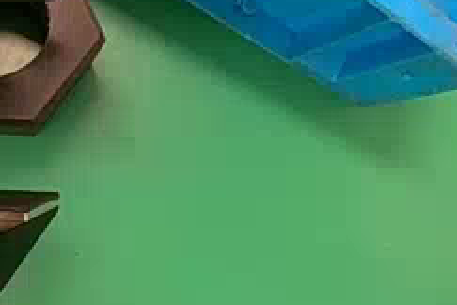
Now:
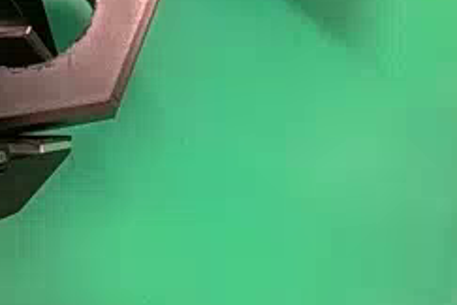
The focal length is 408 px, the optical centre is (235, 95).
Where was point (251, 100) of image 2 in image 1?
[303, 252]
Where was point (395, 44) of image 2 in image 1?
[454, 157]
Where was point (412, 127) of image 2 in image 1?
out of view
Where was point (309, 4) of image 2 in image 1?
[357, 136]
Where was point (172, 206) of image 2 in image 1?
out of view
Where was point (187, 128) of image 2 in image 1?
[238, 296]
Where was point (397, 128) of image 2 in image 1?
out of view
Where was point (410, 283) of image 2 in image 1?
out of view
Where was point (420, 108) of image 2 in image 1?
out of view
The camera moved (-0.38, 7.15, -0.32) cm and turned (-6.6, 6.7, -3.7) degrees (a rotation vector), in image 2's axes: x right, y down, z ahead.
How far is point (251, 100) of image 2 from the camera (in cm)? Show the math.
Same point in image 1: (303, 252)
Lens distortion: small
With the camera's turn undone = (303, 252) rotated by (6.6, -6.7, 3.7) degrees = (245, 201)
Parallax in y = 201 − 100 = 101 px
Pixels from centre = 201 − 95 = 106 px
Depth = (focal length × move down − pixels from centre × move ahead) / parallax = (408 × 7.15 − 106 × (-0.32)) / 101 = (2917.2 − (-33.92)) / 101 = 2951.12 / 101 = 29.2 cm
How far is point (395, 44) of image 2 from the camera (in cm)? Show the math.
Same point in image 1: (454, 157)
Lens distortion: small
With the camera's turn undone = (454, 157) rotated by (6.6, -6.7, 3.7) degrees = (391, 119)
Parallax in y = 119 − 44 = 75 px
Pixels from centre = 119 − 95 = 24 px
Depth = (focal length × move down − pixels from centre × move ahead) / parallax = (408 × 7.15 − 24 × (-0.32)) / 75 = (2917.2 − (-7.68)) / 75 = 2924.88 / 75 = 39.0 cm
